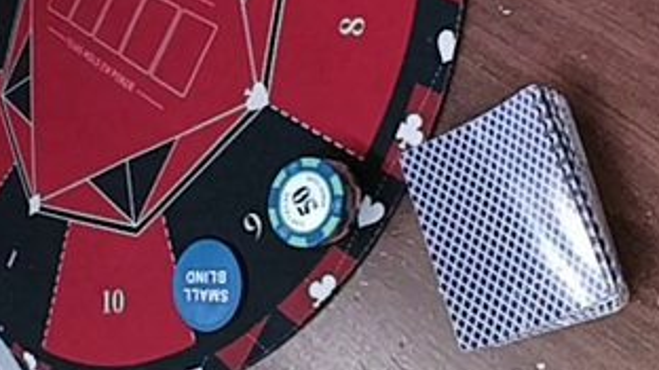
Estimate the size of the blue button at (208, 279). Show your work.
Actual size ≈ 4.9 cm
Edge pixels: (208, 239), (208, 333)
Apparent size = 333 - 239 = 94 px
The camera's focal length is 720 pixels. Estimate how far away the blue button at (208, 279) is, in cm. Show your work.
Distance = focal length · actual size / apparent size = 720 · 4.9 / 94 = 37.5 cm
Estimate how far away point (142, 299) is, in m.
0.395
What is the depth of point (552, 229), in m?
0.247
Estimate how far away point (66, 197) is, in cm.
45.9
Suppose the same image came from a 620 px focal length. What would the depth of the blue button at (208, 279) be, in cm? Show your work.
Distance = focal length · actual size / apparent size = 620 · 4.9 / 94 = 32.3 cm
